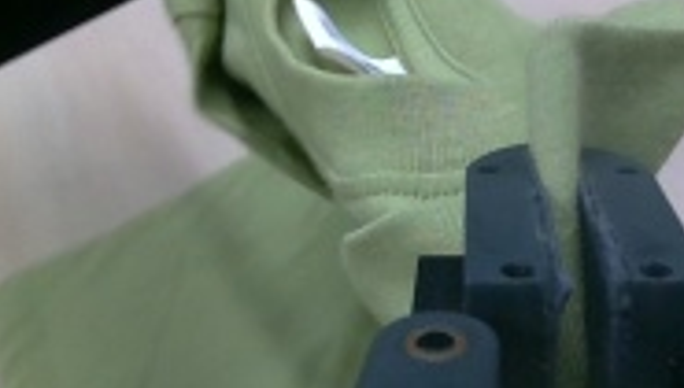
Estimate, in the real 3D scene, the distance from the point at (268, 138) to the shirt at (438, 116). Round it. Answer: around 6 centimeters
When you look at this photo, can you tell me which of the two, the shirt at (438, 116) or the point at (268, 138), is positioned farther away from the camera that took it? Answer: the point at (268, 138)
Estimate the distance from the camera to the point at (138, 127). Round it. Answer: around 47 centimeters
